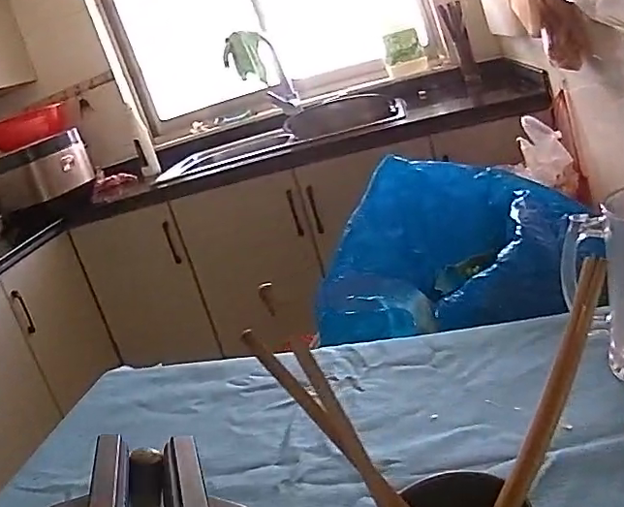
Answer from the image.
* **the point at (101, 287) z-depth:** 5.8 ft.
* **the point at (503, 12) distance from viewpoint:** 4.9 ft.
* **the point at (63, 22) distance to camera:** 6.6 ft.
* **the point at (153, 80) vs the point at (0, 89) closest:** The point at (0, 89).
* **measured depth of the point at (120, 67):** 6.9 ft.
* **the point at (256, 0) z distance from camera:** 6.6 ft.
